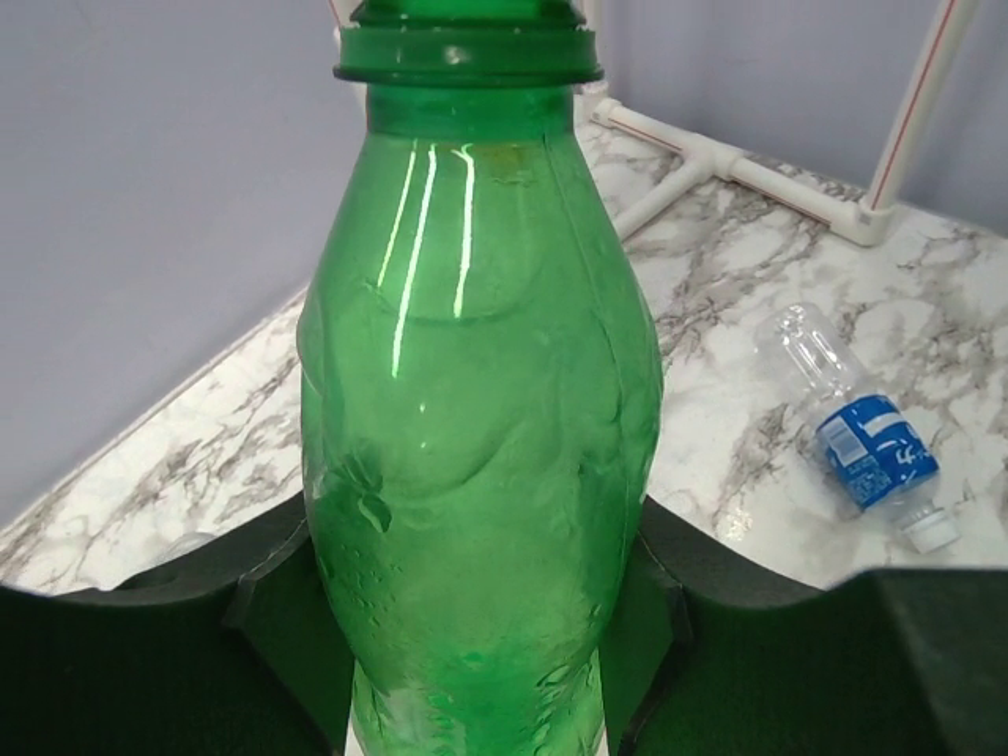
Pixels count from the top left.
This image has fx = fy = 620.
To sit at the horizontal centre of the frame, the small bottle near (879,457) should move left.
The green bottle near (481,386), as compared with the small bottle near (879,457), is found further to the left in the image.
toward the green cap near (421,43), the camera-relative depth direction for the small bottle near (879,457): closer
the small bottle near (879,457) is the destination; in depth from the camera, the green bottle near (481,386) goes farther
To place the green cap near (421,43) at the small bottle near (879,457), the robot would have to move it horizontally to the right in the image.
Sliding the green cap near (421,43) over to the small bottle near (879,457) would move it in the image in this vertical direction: down.
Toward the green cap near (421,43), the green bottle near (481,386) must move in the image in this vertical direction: up.
